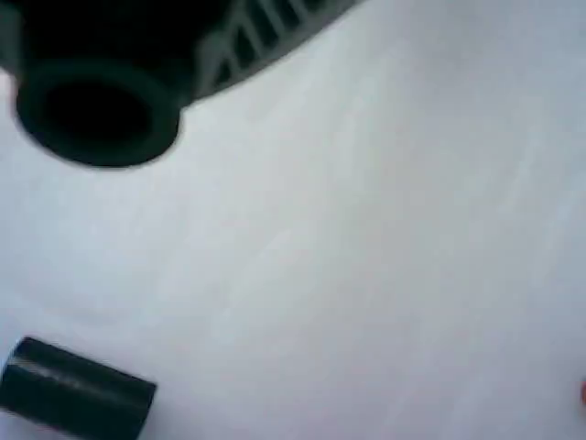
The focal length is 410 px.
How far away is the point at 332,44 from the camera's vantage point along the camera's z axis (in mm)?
250

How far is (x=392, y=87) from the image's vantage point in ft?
0.830

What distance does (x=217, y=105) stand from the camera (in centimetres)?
25.2

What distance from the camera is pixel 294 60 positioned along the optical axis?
0.823 feet

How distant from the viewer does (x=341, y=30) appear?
0.248 metres

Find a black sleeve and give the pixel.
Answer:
[96,114]

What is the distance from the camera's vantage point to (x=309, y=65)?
251mm

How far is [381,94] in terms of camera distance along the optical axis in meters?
0.254
